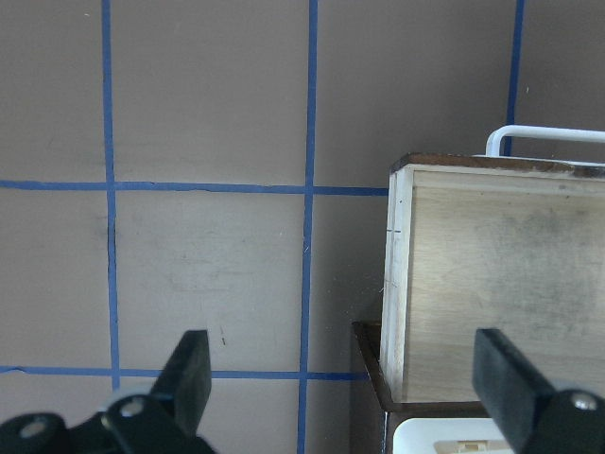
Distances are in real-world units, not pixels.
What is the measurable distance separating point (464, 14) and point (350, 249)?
307 millimetres

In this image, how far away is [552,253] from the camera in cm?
43.3

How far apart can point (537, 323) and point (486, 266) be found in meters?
0.075

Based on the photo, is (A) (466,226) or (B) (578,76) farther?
(B) (578,76)

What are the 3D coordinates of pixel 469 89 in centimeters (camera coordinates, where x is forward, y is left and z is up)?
(52.6, -19.0, 16.3)

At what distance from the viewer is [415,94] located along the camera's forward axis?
20.69 inches

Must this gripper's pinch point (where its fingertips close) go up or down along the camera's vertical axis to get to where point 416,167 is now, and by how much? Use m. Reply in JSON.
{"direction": "up", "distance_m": 0.088}

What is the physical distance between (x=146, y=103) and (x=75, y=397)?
1.249 ft

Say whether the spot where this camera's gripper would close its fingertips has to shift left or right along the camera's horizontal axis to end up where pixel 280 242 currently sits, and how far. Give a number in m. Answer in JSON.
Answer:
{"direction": "left", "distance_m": 0.048}

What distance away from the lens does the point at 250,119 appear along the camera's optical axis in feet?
1.723

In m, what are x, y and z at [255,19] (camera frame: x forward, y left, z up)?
(0.512, 0.063, 0.240)

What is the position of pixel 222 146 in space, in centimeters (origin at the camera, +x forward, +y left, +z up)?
(52.8, 10.4, 9.5)

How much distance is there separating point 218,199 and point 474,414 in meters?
0.354

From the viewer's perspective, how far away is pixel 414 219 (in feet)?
1.416

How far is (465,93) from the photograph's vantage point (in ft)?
1.727

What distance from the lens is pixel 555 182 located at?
0.387 meters

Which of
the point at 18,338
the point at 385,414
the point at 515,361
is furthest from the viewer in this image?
the point at 18,338

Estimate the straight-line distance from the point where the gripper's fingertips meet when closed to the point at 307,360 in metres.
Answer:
0.423

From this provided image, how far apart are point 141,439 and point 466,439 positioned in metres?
0.299

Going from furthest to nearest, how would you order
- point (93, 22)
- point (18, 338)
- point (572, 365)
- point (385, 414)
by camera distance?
point (18, 338) > point (93, 22) > point (572, 365) > point (385, 414)

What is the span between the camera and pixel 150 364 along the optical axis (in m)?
0.558

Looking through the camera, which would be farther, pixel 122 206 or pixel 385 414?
pixel 122 206

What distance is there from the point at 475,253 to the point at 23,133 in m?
0.527

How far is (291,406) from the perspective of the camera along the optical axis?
22.35 inches

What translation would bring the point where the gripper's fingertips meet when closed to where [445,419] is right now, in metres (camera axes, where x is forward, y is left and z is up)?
(0.181, -0.093, -0.110)

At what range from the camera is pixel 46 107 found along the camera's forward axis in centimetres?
51.9
